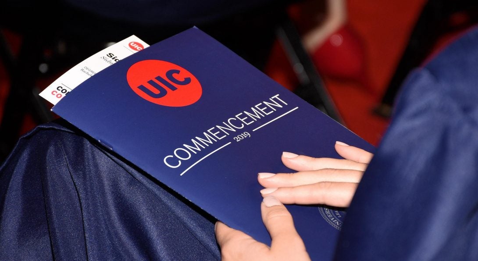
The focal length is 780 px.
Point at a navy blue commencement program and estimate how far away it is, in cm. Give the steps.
Position in the image: (210, 130)
Edge pixels: (95, 75), (344, 213)
Apparent span = √((344 - 95)² + (213 - 75)²) = 285 px
Actual span ≈ 20.5 cm
Depth = focal length · actual span / apparent span = 780 · 20.5 / 285 = 56.1 cm
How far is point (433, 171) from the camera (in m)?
0.402
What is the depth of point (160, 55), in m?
0.599
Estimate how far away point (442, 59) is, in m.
0.394
